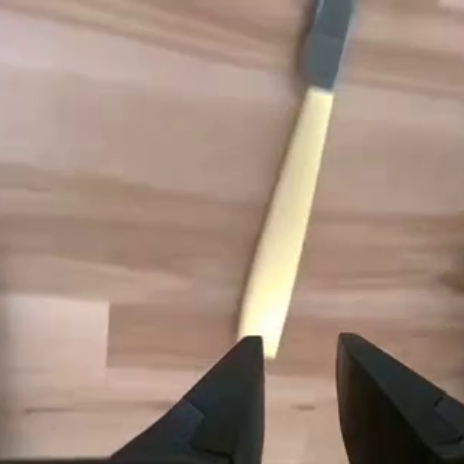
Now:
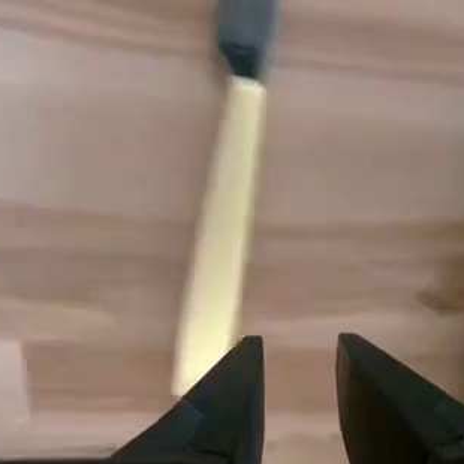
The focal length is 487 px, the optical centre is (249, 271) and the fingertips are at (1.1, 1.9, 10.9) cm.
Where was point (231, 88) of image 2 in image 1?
[307, 97]
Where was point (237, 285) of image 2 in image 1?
[297, 264]
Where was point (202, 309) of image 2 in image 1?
[266, 285]
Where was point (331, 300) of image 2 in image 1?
[369, 277]
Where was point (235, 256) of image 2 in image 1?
[298, 240]
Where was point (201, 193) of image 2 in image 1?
[274, 185]
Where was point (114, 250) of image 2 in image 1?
[197, 227]
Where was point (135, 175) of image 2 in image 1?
[221, 165]
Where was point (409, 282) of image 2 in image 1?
[432, 265]
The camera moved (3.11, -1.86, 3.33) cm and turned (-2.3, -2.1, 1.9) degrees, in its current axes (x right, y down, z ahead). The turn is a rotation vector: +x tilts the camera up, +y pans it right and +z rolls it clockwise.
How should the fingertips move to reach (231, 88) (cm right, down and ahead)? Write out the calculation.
Match in image 1: (307, 97)
Lens distortion: small
With the camera's turn undone = (307, 97) rotated by (2.3, 2.1, -1.9) degrees = (320, 72)
Disparity in x = 320 - 231 = 89 px
Pixels from centre = 320 - 249 = 71 px
Depth = (focal length * move right - pixels from centre * move ahead) / disparity = (487 * 3.11 - 71 * 3.33) / 89 = (1514.57 - 236.43) / 89 = 1278.14 / 89 = 14.4 cm
Right of the camera = (x - centre x) * depth / focal length = (231 - 249) * 14.4 / 487 = -0.5 cm
Down from the camera = (y - centre y) * depth / focal length = (88 - 271) * 14.4 / 487 = -5.4 cm
Offset = (right, down, depth) - fingertips = (-0.5, -5.4, 14.4) - (1.1, 1.9, 10.9) = (-1.6, -7.3, 3.5) cm
Would the fingertips close on that exact spot? no
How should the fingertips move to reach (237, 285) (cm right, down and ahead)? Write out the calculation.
Match in image 1: (297, 264)
Lens distortion: small
With the camera's turn undone = (297, 264) rotated by (2.3, 2.1, -1.9) degrees = (315, 242)
Disparity in x = 315 - 237 = 78 px
Pixels from centre = 315 - 249 = 66 px
Depth = (focal length * move right - pixels from centre * move ahead) / disparity = (487 * 3.11 - 66 * 3.33) / 78 = (1514.57 - 219.78) / 78 = 1294.79 / 78 = 16.6 cm
Right of the camera = (x - centre x) * depth / focal length = (237 - 249) * 16.6 / 487 = -0.4 cm
Down from the camera = (y - centre y) * depth / focal length = (285 - 271) * 16.6 / 487 = 0.5 cm
Offset = (right, down, depth) - fingertips = (-0.4, 0.5, 16.6) - (1.1, 1.9, 10.9) = (-1.5, -1.4, 5.7) cm
Would the fingertips close on that exact spot? no
